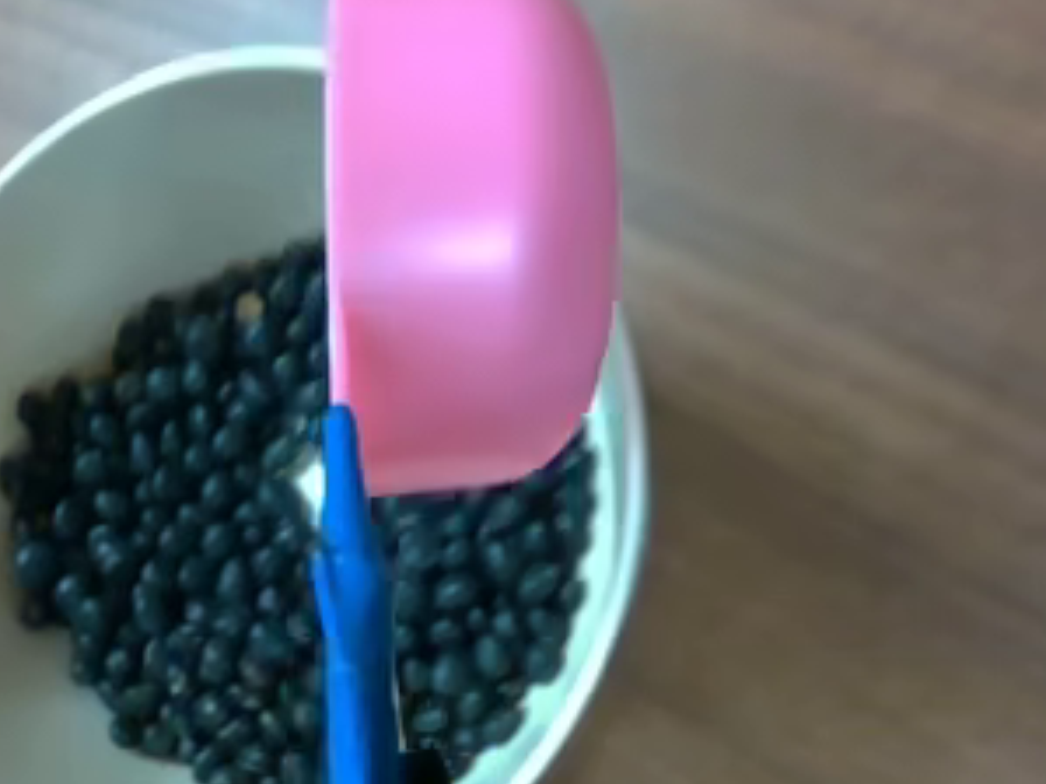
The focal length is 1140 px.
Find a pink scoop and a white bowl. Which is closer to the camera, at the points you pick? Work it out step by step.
Pink scoop: pixel (474, 127), depth: about 12.8 cm
White bowl: pixel (162, 187), depth: about 25.7 cm
Compare the depths: 12.8 < 25.7
Answer: pink scoop
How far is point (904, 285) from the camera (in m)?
0.267
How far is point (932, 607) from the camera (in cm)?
25.7
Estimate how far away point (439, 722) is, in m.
0.240
